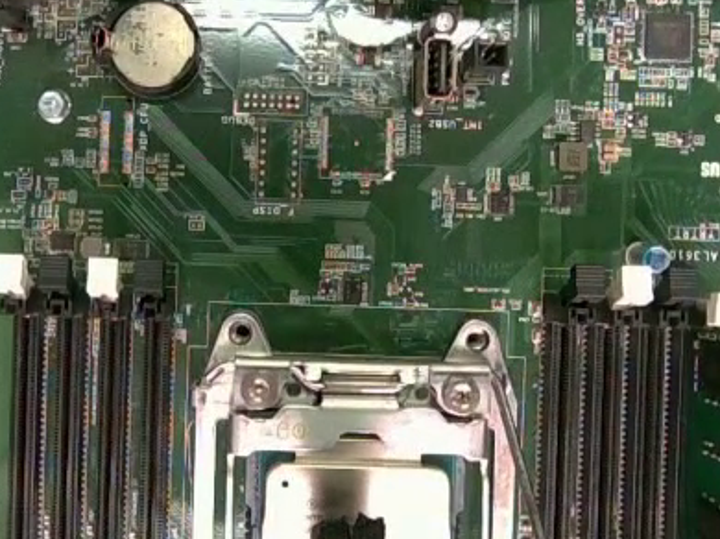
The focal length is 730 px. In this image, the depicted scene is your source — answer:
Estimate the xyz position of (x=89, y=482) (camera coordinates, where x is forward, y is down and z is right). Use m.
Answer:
(0.166, 0.050, -0.063)

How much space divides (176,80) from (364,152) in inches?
1.85

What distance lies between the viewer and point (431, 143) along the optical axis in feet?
0.58

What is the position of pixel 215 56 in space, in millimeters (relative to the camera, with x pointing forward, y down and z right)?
(171, -51, -34)

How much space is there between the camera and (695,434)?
17.4 cm

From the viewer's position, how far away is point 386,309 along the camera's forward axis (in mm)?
175

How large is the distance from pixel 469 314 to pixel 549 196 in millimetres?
34

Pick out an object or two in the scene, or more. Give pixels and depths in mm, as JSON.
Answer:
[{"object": "cpu cover", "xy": [392, 429], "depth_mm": 168}, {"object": "green circuit board", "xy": [300, 176], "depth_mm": 173}]

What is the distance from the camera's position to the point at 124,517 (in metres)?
0.17

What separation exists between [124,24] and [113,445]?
0.10 metres

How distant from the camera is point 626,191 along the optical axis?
7.17 inches

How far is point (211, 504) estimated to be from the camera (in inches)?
6.65

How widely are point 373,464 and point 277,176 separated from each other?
2.76 inches

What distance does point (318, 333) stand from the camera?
174mm

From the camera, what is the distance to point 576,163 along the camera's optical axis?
17.9 centimetres
